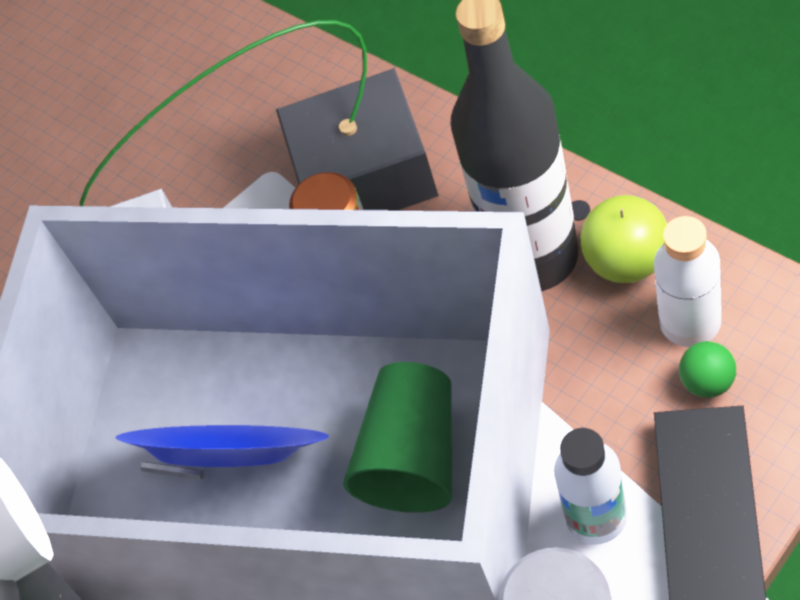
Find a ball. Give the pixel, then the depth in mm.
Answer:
(707, 369), 1128 mm

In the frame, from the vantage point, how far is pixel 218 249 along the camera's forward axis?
1154mm

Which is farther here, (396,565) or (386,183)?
(386,183)

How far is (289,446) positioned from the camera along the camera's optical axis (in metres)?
1.09

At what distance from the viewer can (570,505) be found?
1.07 metres

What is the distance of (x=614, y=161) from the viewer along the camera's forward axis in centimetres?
233.8

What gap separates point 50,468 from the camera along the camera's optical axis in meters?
1.18

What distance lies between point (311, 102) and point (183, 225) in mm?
217

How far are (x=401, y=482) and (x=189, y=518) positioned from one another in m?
0.17

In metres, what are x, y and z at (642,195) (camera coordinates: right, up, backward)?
(0.201, 0.087, -1.264)

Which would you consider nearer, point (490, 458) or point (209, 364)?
point (490, 458)

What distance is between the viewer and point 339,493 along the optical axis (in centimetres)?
117.6

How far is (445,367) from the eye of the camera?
1.21 m

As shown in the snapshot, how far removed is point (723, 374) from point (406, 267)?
0.25 metres

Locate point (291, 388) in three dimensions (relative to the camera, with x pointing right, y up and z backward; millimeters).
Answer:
(-88, -71, -1232)

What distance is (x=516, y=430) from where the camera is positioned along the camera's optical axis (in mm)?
1070

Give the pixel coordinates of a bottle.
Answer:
(590, 487)

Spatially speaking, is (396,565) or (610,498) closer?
(396,565)

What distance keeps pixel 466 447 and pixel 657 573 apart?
6.91 inches
